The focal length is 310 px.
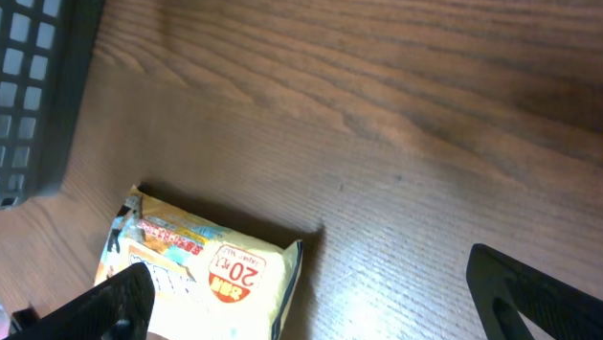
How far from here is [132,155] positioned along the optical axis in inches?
13.13

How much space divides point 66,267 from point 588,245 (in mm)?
524

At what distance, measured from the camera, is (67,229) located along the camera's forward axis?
40.7 centimetres

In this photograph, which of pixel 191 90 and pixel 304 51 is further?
pixel 191 90

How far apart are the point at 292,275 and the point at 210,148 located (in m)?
0.134

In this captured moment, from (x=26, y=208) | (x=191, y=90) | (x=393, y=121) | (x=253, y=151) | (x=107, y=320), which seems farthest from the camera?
(x=26, y=208)

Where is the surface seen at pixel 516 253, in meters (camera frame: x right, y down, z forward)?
(0.109, 0.042, 0.157)

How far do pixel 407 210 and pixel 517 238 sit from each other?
56mm

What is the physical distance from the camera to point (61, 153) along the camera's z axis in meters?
0.402

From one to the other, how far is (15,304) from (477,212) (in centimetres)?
66.2

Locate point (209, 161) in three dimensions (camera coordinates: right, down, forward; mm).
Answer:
(-81, -8, 272)

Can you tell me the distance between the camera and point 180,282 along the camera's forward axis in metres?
0.225

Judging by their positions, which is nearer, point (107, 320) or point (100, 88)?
point (107, 320)

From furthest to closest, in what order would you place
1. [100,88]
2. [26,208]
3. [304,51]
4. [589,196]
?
[26,208] > [100,88] > [304,51] > [589,196]

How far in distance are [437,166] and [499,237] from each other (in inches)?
1.87

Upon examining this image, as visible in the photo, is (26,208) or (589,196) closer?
(589,196)

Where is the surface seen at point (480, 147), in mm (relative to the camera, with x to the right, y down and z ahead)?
(97, -12, 167)

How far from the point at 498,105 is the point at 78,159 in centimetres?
45.6

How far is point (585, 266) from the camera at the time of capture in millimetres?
144

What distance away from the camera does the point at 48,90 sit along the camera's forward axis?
35.9 cm

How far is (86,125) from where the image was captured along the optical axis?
388 mm

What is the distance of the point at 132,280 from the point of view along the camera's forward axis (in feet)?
0.267

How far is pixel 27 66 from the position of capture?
1.089 feet
